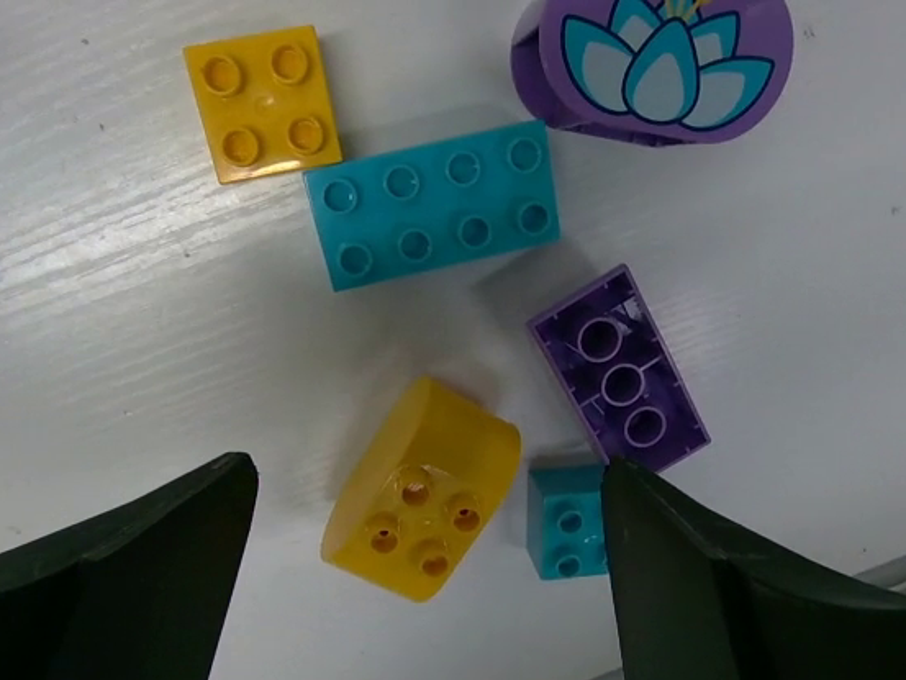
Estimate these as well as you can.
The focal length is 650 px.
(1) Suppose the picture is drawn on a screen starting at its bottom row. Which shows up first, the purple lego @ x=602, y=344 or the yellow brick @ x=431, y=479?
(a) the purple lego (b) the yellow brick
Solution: (b)
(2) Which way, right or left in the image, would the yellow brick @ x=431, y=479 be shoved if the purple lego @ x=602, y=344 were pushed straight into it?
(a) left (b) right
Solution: (a)
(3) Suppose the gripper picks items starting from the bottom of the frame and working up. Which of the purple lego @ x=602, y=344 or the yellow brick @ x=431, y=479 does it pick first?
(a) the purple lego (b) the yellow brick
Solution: (b)
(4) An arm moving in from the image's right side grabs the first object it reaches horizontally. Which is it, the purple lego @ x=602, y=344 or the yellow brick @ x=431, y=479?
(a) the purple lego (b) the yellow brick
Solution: (a)
